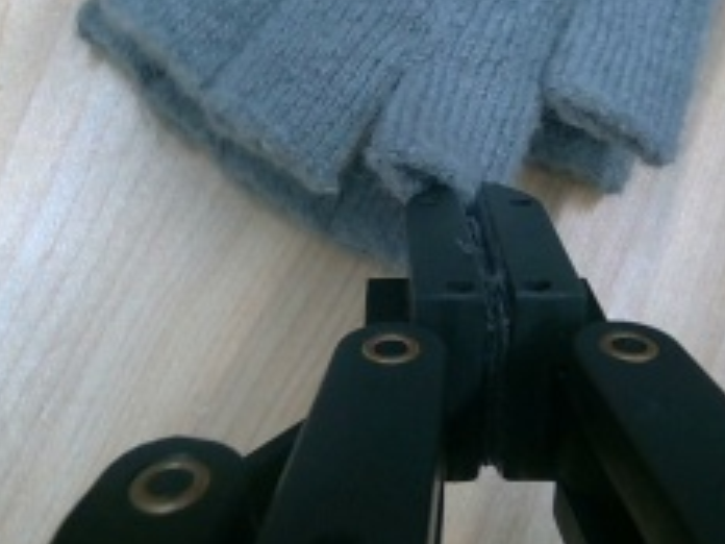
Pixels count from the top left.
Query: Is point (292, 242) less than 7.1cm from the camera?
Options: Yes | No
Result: No
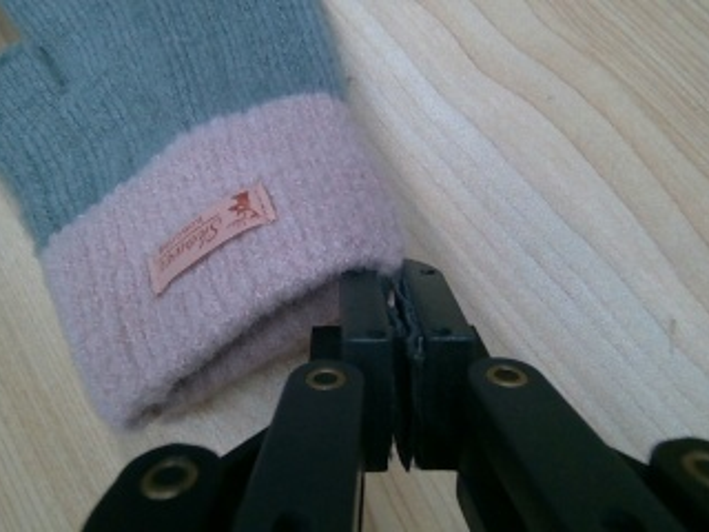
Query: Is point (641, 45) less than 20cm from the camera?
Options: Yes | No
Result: Yes
